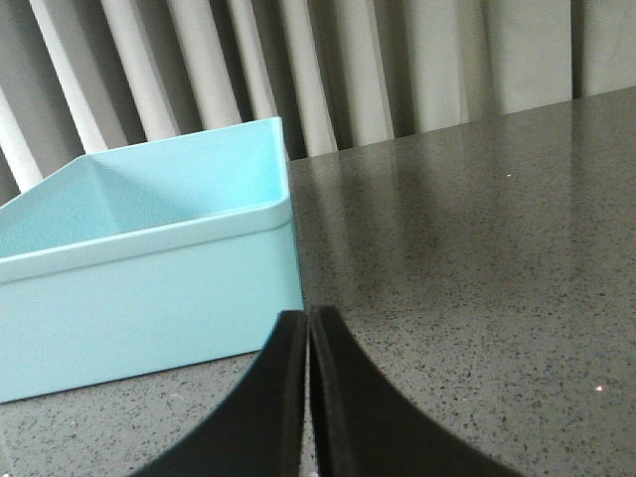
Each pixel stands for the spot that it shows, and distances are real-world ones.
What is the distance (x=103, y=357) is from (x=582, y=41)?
0.799 m

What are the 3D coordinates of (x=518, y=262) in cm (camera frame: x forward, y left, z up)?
(36.9, -15.0, -3.5)

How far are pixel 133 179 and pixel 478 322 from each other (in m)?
0.430

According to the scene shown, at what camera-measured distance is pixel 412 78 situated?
761mm

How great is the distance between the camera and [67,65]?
27.11 inches

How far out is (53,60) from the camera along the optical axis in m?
0.692

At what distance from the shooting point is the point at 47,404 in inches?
12.30

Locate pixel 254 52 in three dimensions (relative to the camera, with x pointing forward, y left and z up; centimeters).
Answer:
(71.3, 9.3, 24.0)

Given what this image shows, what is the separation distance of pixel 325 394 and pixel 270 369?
0.035 ft

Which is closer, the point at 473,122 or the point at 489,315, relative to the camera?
the point at 489,315

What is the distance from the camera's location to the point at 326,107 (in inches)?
29.82

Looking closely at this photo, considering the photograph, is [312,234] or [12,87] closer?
[312,234]

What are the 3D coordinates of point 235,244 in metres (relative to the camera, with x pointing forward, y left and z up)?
(0.285, 0.049, -0.017)

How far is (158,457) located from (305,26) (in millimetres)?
709

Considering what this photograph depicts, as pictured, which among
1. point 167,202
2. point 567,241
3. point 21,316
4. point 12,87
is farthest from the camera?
point 12,87

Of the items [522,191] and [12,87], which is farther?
[12,87]

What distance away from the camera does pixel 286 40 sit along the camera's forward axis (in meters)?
0.722

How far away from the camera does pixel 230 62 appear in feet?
2.410

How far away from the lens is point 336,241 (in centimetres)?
46.2

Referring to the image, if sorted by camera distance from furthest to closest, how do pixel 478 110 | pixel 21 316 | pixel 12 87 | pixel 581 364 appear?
pixel 478 110 → pixel 12 87 → pixel 21 316 → pixel 581 364

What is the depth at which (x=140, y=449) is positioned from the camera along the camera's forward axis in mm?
262

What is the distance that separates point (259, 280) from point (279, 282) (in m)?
0.012

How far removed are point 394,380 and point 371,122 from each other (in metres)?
0.550
